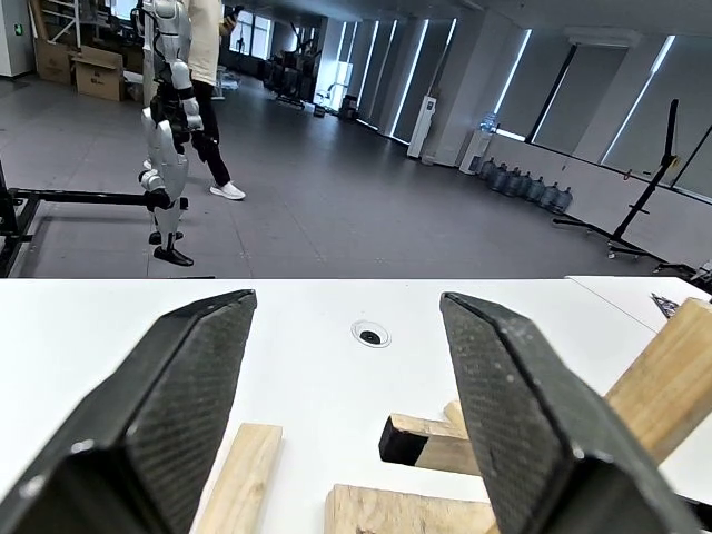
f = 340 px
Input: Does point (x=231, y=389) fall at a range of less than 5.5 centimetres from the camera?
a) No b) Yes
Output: a
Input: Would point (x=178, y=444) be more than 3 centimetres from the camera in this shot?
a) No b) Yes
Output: b
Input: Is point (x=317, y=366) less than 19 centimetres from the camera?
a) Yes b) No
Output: b
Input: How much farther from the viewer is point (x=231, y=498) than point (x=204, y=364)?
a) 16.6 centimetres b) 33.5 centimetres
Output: a
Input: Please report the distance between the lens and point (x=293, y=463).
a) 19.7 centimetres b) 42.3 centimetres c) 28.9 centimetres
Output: c
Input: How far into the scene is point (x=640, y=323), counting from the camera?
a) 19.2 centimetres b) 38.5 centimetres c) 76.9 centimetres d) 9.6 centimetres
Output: c
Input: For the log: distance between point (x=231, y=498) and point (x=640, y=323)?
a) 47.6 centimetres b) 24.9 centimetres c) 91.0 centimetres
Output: c
